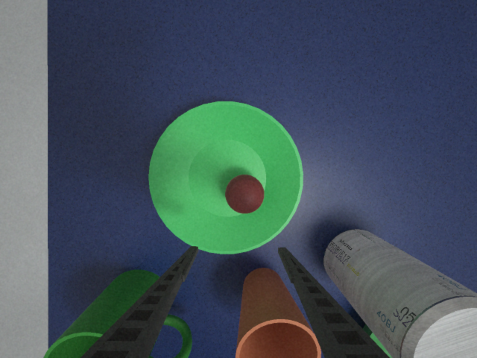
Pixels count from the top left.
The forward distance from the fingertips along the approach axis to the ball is 26mm.
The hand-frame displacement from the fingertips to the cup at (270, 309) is 27mm right, 56mm down and 6mm forward.
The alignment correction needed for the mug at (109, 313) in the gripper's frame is 113mm left and 65mm down.
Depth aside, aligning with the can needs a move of 115mm right and 27mm down.
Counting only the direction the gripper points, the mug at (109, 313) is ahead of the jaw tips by 11mm.
